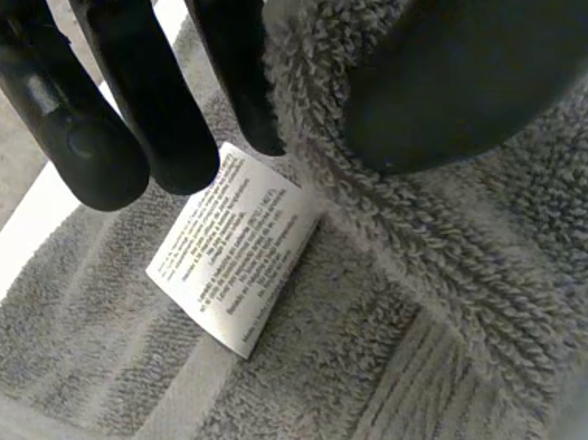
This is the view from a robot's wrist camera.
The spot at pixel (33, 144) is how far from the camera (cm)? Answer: 59cm
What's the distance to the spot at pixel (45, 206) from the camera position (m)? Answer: 0.52m
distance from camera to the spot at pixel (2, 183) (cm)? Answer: 58cm
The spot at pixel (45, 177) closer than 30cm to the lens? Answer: nope
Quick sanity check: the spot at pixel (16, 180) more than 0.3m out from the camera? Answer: yep
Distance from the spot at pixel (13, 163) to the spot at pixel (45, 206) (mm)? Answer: 97mm
